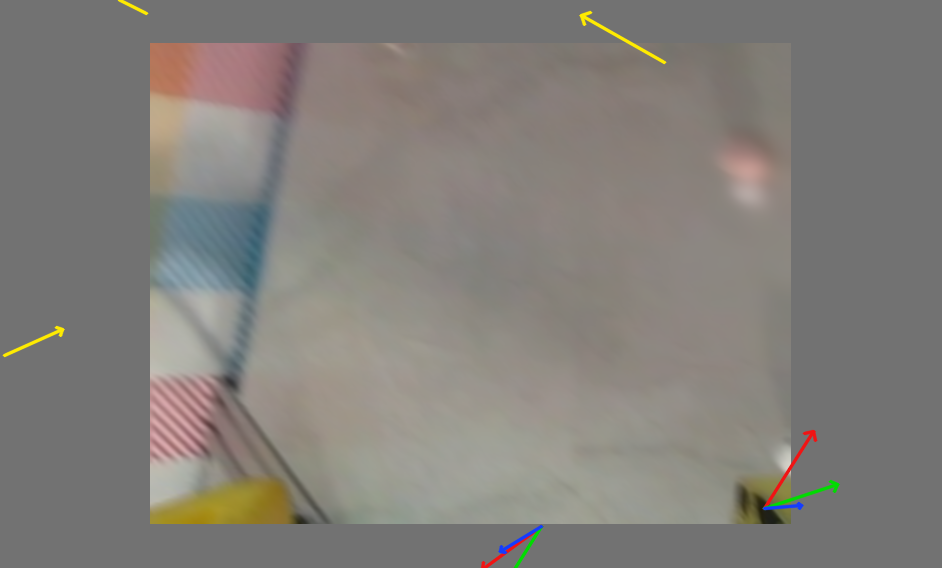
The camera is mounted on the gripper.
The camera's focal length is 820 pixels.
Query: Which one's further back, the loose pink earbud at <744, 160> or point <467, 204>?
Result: point <467, 204>
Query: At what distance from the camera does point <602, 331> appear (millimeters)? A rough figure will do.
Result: 393
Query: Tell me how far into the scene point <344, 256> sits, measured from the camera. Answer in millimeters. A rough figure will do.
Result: 609
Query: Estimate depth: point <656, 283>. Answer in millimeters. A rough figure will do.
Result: 365
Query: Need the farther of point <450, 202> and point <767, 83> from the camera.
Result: point <450, 202>
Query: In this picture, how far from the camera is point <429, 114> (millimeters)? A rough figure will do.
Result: 523
